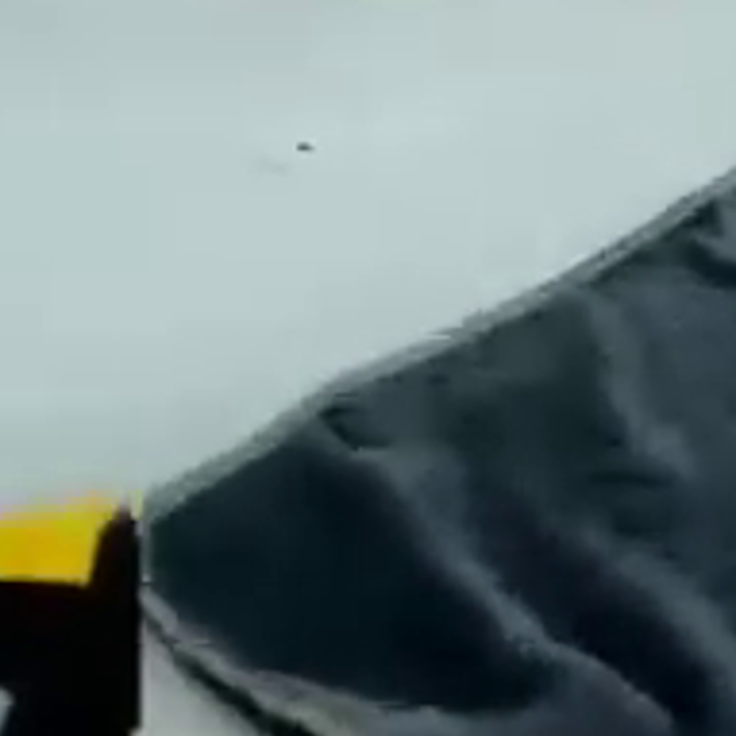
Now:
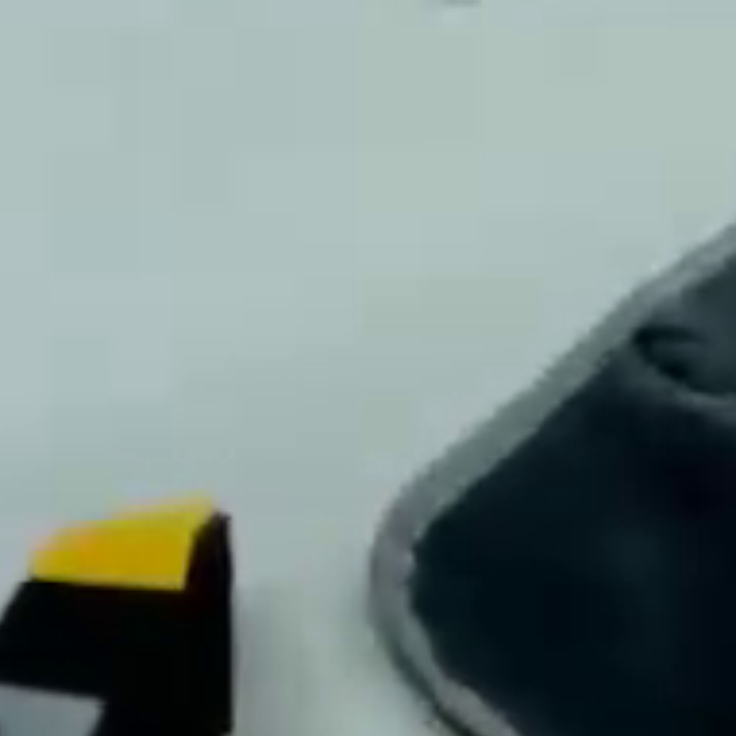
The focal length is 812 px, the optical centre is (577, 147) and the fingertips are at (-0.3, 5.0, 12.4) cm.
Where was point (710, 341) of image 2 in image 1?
[382, 416]
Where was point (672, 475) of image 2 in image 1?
[329, 503]
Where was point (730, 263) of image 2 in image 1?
[417, 363]
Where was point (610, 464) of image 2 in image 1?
[291, 492]
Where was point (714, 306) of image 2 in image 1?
[394, 391]
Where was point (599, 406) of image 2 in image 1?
[289, 454]
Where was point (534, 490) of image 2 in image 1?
[237, 501]
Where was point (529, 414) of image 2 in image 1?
[242, 454]
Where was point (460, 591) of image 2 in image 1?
[179, 557]
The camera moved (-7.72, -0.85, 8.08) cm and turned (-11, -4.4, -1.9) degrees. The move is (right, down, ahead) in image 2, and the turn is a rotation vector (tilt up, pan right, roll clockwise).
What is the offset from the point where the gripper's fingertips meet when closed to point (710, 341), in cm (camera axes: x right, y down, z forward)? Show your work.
Same point in image 1: (382, 416)
Lens distortion: too large to triangulate
Depth by eye ≈ 18.5 cm
Right of the camera = (x - centre x) · depth / focal length = (710 - 577) · 18.5 / 812 = 3.0 cm
Down from the camera = (y - centre y) · depth / focal length = (341 - 147) · 18.5 / 812 = 4.4 cm
From the fingertips = (right, down, depth) - fingertips = (3.0, 4.4, 18.5) - (-0.3, 5.0, 12.4) = (3.3, -0.6, 6.1) cm
Would the fingertips close on that exact spot? no
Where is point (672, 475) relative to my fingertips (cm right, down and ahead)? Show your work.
Same point in image 1: (329, 503)
Lens distortion: too large to triangulate
Depth by eye ≈ 15.2 cm
Right of the camera ≈ 1.9 cm
Down from the camera ≈ 6.6 cm
From the fingertips = (right, down, depth) - fingertips = (1.9, 6.6, 15.2) - (-0.3, 5.0, 12.4) = (2.2, 1.6, 2.8) cm
Would the fingertips close on that exact spot? no
